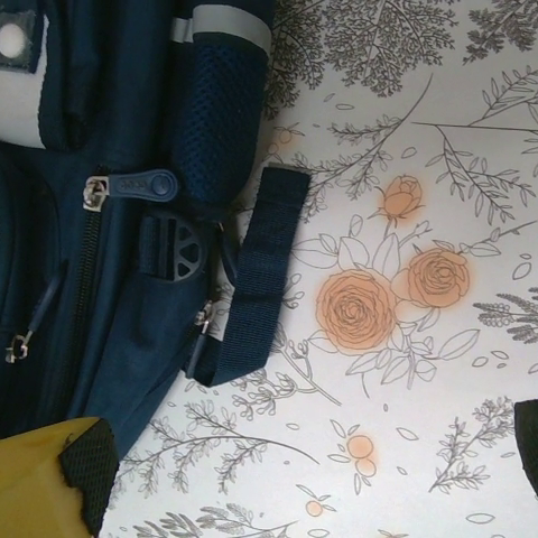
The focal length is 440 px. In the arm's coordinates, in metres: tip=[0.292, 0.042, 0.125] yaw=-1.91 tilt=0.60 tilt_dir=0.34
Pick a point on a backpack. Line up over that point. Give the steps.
Backpack: pixel (20, 281)
Spot straight below the gripper: (416, 350)
Offset right in the image ≈ -0.153 m
Offset up in the image ≈ 0.033 m
Image right, in the arm's axes = (cos(yaw), sin(yaw)) = (cos(-1.91), sin(-1.91)) = (-0.333, -0.943)
Image up, in the arm's axes = (-sin(yaw), cos(yaw)) = (0.943, -0.333)
Move = offset right × image right + offset up × image up = -0.153 × (-0.333, -0.943) + 0.033 × (0.943, -0.333) = (0.082, 0.133) m
Goal = tip + move = (0.292, 0.042) + (0.082, 0.133) = (0.374, 0.175) m
Length of the move = √(0.082² + 0.133²) = 0.156 m
Lined up already (within 0.02 m)? 0.156 ≥ 0.02, so no
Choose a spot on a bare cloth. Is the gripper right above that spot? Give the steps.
Bare cloth: pixel (323, 450)
Spot straight below the gripper: (416, 350)
Offset right in the image ≈ -0.046 m
Offset up in the image ≈ -0.052 m
Image right, in the arm's axes = (cos(yaw), sin(yaw)) = (cos(-1.91), sin(-1.91)) = (-0.333, -0.943)
Image up, in the arm's axes = (-sin(yaw), cos(yaw)) = (0.943, -0.333)
Move = offset right × image right + offset up × image up = -0.046 × (-0.333, -0.943) + (-0.052) × (0.943, -0.333) = (-0.034, 0.061) m
Goal = tip + move = (0.292, 0.042) + (-0.034, 0.061) = (0.258, 0.103) m
Length of the move = √((-0.034)² + 0.061²) = 0.070 m
Lined up (within 0.02 m)? 0.070 ≥ 0.02, so no
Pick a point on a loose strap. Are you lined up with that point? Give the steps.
Loose strap: pixel (257, 281)
Spot straight below the gripper: (416, 350)
Offset right in the image ≈ -0.075 m
Offset up in the image ≈ 0.031 m
Image right, in the arm's axes = (cos(yaw), sin(yaw)) = (cos(-1.91), sin(-1.91)) = (-0.333, -0.943)
Image up, in the arm's axes = (-sin(yaw), cos(yaw)) = (0.943, -0.333)
Move = offset right × image right + offset up × image up = -0.075 × (-0.333, -0.943) + 0.031 × (0.943, -0.333) = (0.054, 0.060) m
Goal = tip + move = (0.292, 0.042) + (0.054, 0.060) = (0.346, 0.102) m
Length of the move = √(0.054² + 0.060²) = 0.081 m
Lined up (within 0.02 m)? 0.081 ≥ 0.02, so no
